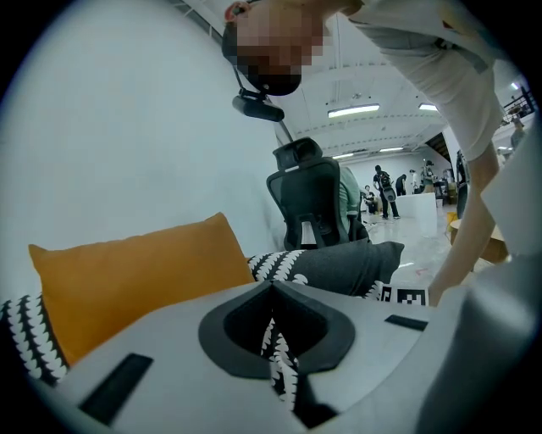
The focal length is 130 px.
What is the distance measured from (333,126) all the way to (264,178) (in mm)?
3092

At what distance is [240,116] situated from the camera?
0.96 m

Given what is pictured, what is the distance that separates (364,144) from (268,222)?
490.4cm

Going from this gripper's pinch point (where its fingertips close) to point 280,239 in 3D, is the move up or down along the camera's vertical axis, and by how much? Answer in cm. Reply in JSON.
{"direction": "down", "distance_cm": 19.7}

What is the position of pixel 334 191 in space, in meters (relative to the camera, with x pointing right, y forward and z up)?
(0.404, 0.735, 0.159)

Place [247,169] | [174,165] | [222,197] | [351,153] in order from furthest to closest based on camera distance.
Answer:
1. [351,153]
2. [247,169]
3. [222,197]
4. [174,165]

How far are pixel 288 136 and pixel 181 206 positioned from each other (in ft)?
11.08

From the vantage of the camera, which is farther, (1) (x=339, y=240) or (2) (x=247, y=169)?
(2) (x=247, y=169)

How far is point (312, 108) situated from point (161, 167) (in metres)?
3.10

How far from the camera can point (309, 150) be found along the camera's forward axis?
0.76 m

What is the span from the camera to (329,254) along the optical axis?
42.2 cm

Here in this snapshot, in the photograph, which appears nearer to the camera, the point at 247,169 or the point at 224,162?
the point at 224,162

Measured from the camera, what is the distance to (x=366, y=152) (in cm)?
387.2

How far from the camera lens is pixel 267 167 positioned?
1.39 m

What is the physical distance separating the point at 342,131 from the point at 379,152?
87.40 inches

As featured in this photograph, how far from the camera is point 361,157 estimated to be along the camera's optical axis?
4.12 meters

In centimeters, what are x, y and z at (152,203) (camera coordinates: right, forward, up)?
(-40.0, 34.6, 5.0)

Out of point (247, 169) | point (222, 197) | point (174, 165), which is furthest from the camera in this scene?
point (247, 169)

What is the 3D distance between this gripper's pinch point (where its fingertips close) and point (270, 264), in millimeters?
379

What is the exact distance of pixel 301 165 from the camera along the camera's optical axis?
748 millimetres

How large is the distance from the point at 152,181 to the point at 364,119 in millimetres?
4312

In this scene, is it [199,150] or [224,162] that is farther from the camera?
[224,162]

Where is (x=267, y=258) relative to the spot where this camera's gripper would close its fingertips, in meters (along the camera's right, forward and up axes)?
(-0.019, 0.400, -0.113)

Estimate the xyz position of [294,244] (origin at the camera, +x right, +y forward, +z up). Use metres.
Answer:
(0.187, 0.958, -0.208)

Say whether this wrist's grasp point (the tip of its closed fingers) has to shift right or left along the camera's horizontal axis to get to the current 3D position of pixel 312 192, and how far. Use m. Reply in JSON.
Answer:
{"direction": "right", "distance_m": 0.269}

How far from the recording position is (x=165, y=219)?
0.39 metres

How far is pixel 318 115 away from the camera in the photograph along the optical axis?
2414 millimetres
